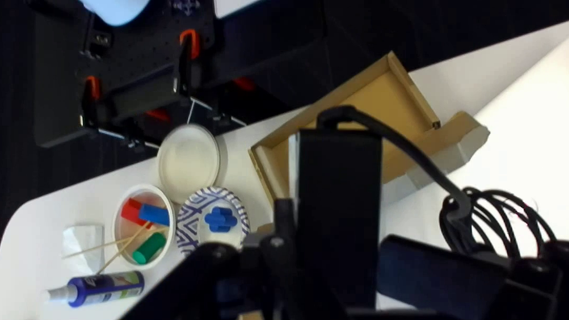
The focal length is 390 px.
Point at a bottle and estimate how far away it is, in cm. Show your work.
Position in the image: (89, 289)
Endpoints: (46, 298), (143, 279)
Apparent size = sqrt((143 - 46)^2 + (298 - 279)^2) = 99 px
Actual size ≈ 17.9 cm
Depth = focal length * actual size / apparent size = 390 * 17.9 / 99 = 70.5 cm
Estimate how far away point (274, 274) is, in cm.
10.6
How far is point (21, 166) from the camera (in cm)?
227.6
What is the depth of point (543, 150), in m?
0.45
